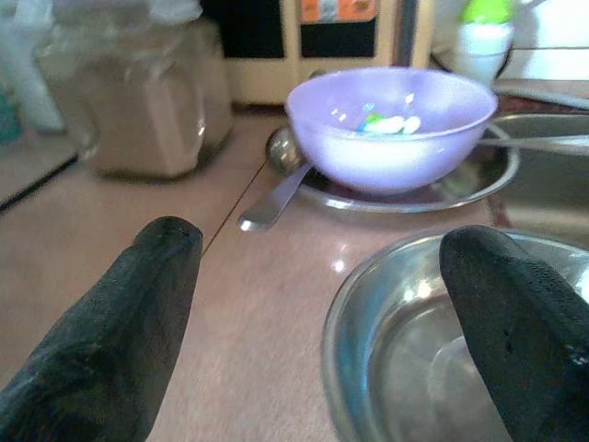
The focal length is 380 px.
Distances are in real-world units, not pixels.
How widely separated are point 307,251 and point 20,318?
16.6 cm

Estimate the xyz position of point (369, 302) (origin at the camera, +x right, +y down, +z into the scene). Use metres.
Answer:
(0.033, 0.037, 0.174)

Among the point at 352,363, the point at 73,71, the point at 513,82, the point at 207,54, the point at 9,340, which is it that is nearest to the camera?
the point at 352,363

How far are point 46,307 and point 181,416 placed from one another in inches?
4.42

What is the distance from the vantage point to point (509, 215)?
27.3cm

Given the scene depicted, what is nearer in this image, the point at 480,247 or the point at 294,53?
the point at 480,247

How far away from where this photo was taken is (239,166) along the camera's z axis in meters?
0.319

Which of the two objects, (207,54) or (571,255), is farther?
(207,54)

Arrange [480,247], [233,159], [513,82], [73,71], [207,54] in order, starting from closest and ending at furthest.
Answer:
[480,247] < [73,71] < [207,54] < [233,159] < [513,82]

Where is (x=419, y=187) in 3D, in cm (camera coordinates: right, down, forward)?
(8.1, -2.4, 24.6)

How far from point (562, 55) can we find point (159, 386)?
21.22 inches

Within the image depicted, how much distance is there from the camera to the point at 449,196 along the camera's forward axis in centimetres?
24.2

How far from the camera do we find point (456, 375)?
163 mm

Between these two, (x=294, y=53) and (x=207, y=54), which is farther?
(x=294, y=53)

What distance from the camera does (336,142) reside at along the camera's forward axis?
0.730ft

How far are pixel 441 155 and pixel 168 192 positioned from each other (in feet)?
0.665

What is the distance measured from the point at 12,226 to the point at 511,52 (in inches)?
20.96

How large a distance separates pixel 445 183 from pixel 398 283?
102 millimetres

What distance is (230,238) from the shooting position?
9.70 inches

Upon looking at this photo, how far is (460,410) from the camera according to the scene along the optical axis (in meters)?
0.152

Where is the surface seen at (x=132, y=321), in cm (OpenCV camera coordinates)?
(-2.7, 1.6, 6.1)

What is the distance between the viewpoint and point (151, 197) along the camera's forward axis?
290 mm

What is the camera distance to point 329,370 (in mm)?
137
